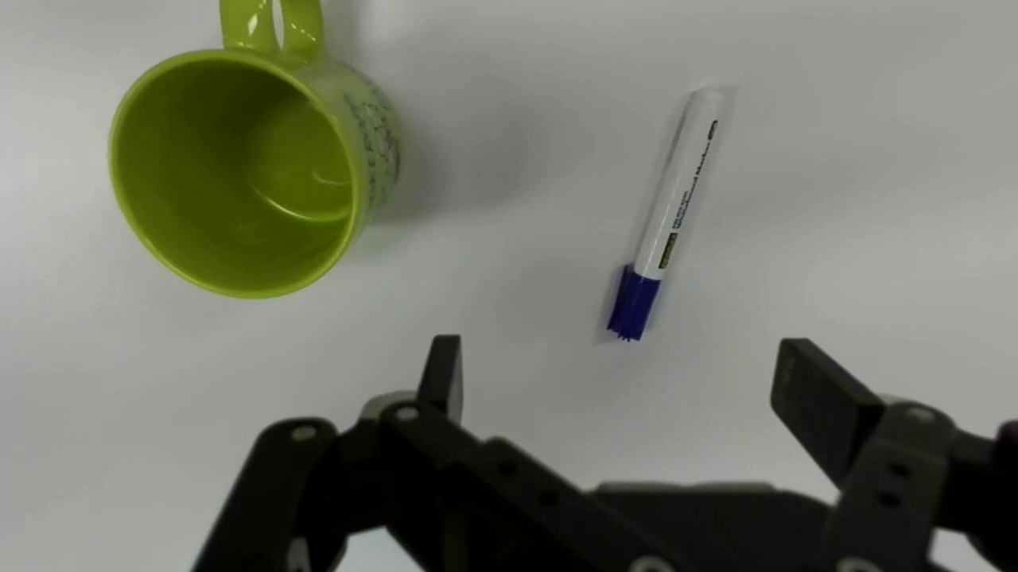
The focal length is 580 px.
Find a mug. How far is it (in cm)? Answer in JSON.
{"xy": [256, 129], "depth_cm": 27.6}
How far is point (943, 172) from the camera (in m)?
0.296
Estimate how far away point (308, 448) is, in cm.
10.3
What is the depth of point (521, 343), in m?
0.333
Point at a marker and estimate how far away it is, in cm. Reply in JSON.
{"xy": [694, 141], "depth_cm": 27.8}
